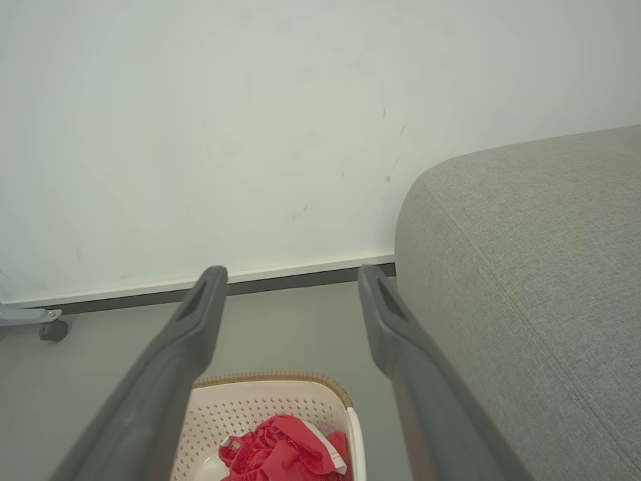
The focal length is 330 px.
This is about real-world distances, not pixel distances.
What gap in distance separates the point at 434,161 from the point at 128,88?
60.2cm

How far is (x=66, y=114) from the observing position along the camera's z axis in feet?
2.072

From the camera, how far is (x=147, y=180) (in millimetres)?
700

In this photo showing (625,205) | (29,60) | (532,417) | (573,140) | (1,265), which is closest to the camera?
(532,417)

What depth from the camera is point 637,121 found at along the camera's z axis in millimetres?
634

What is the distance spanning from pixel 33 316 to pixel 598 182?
1.146 meters

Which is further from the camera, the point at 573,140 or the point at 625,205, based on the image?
the point at 573,140

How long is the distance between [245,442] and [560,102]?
796 millimetres

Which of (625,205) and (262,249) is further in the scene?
(262,249)

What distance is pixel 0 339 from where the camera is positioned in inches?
32.92

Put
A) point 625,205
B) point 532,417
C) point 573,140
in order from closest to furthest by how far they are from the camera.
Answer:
point 532,417, point 625,205, point 573,140

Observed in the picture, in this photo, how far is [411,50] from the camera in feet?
1.920

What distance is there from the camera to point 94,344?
0.779 m

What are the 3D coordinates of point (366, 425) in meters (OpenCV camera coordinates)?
(0.075, 0.302, 0.519)

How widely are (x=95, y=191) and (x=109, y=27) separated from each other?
327mm

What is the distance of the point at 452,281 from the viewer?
371 millimetres

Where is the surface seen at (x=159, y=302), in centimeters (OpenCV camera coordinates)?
(-44.4, 16.8, 87.4)

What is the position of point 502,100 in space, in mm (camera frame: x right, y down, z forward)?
(328, -253, 624)

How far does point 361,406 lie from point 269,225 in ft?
1.392

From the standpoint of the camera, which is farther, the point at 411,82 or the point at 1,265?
the point at 1,265

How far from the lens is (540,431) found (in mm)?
228

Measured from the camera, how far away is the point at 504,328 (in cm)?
28.5

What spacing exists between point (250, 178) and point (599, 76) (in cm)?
66.5
